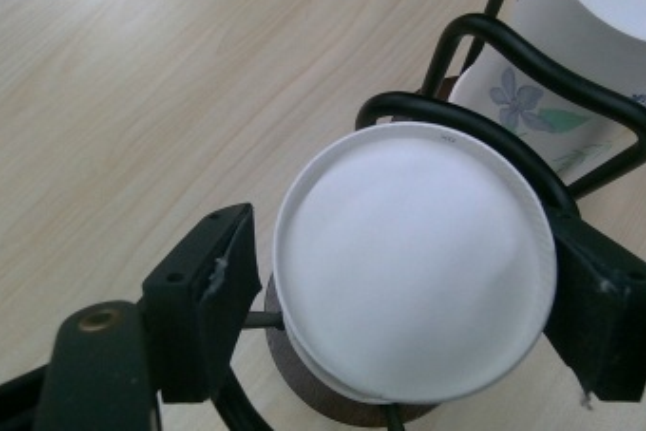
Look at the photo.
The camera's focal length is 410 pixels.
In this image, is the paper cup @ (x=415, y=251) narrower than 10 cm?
yes
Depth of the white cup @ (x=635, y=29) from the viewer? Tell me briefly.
Close to 10.1 cm.
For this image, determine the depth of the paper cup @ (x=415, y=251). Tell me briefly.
I'd say 7.4 cm.
